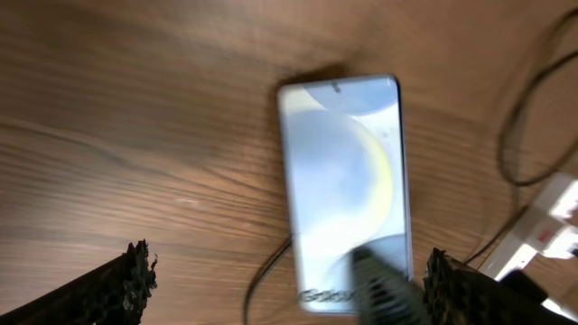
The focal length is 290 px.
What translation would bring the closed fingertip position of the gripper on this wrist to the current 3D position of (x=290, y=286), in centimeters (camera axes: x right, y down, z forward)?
(0.2, 9.4, 20.7)

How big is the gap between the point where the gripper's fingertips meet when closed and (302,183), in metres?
0.095

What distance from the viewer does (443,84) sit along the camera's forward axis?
0.807 feet

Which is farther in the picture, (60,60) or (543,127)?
(543,127)

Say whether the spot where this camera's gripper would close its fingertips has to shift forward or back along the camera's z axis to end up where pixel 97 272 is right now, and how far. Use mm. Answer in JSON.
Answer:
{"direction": "back", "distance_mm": 21}

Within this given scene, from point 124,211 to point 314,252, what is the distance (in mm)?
133

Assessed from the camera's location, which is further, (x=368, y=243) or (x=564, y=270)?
(x=564, y=270)

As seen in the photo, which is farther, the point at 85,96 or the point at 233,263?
the point at 233,263

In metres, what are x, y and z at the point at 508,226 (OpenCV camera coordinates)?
(0.304, 0.088, 0.404)

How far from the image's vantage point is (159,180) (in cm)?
19.9

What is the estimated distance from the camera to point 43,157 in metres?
0.168

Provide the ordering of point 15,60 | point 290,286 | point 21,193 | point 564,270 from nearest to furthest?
1. point 15,60
2. point 21,193
3. point 290,286
4. point 564,270

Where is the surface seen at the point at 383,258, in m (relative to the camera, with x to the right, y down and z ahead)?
(0.060, 0.061, 0.187)

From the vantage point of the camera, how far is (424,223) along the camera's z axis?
33.1cm

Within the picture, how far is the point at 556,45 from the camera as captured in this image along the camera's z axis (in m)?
0.271

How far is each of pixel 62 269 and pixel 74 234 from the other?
32 millimetres

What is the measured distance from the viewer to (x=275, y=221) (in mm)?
252

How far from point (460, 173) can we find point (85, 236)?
343 millimetres

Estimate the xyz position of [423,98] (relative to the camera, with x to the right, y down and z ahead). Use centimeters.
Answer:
(11.2, -5.4, 24.5)

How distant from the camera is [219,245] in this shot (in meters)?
0.244

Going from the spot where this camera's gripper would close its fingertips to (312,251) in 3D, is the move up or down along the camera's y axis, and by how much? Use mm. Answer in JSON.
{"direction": "down", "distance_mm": 25}

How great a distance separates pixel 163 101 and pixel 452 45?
21.9 centimetres

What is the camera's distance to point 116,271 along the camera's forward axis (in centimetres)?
7.9

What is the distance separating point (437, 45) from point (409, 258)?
0.529ft

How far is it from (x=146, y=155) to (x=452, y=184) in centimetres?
29.8

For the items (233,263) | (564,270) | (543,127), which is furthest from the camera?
(564,270)

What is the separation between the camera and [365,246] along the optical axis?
18.9 cm
